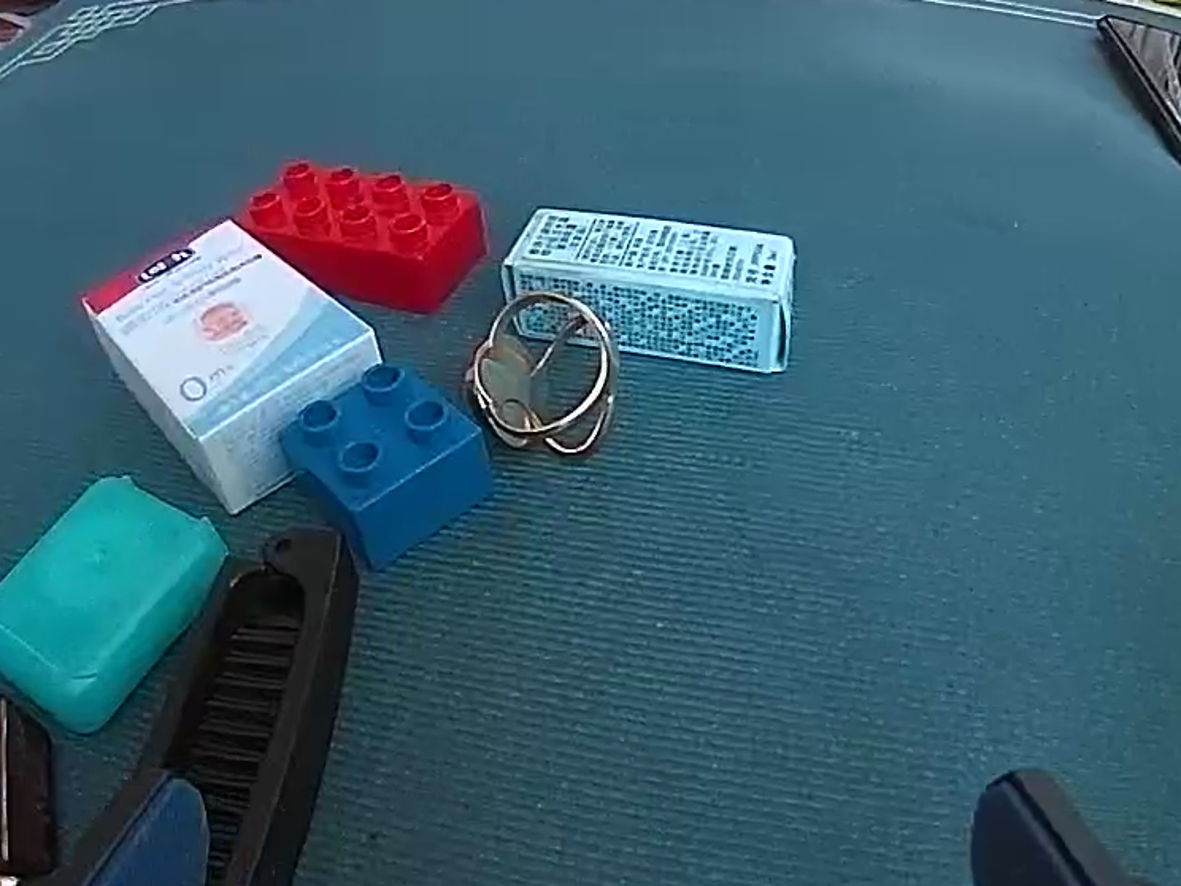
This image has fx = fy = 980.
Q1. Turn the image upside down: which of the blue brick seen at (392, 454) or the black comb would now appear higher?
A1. The black comb.

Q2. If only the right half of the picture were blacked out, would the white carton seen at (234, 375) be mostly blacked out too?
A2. No.

